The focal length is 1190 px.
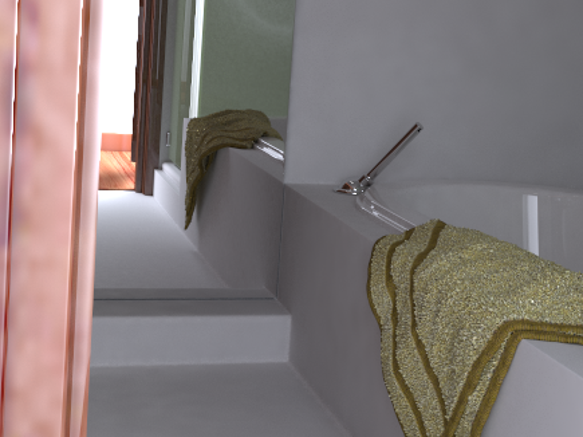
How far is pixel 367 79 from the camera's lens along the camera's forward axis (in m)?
3.29

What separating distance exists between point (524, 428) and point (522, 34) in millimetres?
1822

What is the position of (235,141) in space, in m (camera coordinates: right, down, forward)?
(-0.15, -0.21, 3.21)

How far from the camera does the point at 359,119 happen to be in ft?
10.9

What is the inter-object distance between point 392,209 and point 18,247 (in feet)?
7.58

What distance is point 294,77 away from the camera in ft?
10.6

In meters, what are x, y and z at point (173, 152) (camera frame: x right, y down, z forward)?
(-0.31, -0.18, 3.18)

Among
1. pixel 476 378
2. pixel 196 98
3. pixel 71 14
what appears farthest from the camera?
pixel 196 98

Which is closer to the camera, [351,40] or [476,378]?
[476,378]

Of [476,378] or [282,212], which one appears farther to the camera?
[282,212]

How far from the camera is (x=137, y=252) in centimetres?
321

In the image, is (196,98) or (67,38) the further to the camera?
(196,98)

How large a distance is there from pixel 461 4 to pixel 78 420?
2.95 metres

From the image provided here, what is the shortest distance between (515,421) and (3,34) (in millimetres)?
1515

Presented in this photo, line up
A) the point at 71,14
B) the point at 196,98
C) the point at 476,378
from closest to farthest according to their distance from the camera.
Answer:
1. the point at 71,14
2. the point at 476,378
3. the point at 196,98

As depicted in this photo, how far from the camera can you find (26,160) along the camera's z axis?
0.46 m

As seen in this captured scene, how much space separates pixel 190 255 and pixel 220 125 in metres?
0.36

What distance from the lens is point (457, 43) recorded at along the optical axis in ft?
11.0

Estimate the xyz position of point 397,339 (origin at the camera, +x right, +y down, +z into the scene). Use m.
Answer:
(0.20, 0.22, 2.21)

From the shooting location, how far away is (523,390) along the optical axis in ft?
5.94

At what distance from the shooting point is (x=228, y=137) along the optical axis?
3.21 meters

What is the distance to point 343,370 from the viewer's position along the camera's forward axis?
2712 millimetres

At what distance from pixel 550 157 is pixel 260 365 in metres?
1.07
